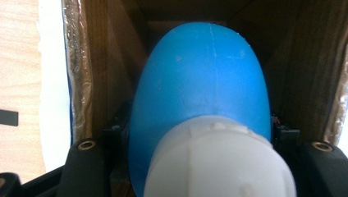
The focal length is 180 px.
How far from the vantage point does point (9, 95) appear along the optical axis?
24.6 cm

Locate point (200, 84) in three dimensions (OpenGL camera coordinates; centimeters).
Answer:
(1.0, 0.6, -7.1)

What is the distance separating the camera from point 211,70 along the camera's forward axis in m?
0.07

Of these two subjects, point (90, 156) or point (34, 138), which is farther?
point (34, 138)

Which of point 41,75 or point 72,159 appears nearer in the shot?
point 72,159

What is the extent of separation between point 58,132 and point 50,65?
9.1cm

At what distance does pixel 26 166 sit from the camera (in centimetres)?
26.3

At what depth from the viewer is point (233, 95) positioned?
7.3 cm

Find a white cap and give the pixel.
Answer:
[219,160]

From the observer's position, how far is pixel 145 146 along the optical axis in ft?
0.24

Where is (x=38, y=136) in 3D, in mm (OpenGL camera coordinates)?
(-195, -55, -255)

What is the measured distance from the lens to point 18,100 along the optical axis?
24.7 cm

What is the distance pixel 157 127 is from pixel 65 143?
0.758ft

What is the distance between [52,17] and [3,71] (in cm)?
10.6

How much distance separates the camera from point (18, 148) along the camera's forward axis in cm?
25.9

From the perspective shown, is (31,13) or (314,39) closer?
(314,39)

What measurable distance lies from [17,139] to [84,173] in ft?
0.93

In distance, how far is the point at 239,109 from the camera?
0.07 m
